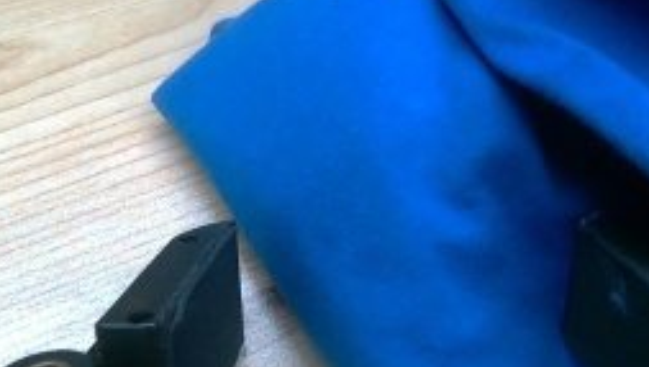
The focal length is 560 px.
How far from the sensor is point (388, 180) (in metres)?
0.10

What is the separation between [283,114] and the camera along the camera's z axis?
104 millimetres

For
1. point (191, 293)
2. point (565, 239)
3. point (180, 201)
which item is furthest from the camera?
point (180, 201)

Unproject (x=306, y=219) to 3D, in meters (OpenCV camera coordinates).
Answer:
(-0.003, 0.006, 0.098)

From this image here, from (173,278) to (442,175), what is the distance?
0.164 ft

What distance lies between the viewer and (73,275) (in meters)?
0.11

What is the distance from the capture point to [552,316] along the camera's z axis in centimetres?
9.1

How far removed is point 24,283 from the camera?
107mm

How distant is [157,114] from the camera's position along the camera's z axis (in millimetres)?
133

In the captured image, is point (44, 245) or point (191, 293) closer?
point (191, 293)

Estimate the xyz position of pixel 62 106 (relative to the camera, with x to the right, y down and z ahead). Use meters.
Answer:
(-0.059, -0.017, 0.131)

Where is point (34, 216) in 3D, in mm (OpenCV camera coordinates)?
(-59, 7, 115)

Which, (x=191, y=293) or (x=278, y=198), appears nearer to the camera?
(x=191, y=293)

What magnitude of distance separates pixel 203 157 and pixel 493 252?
5.6 centimetres

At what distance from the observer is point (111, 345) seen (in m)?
0.07

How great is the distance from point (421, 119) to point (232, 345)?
0.05 m

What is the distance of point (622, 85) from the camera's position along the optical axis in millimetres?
88

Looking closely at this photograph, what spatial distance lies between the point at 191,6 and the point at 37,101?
4.7cm

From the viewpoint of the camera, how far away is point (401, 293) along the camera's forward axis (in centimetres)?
9.2

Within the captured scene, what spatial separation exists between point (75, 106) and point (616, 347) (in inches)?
4.72

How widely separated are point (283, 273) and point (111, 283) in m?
0.04

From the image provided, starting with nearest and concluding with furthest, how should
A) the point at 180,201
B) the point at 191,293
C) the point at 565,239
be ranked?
the point at 191,293 → the point at 565,239 → the point at 180,201

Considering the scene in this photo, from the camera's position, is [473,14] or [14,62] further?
[14,62]
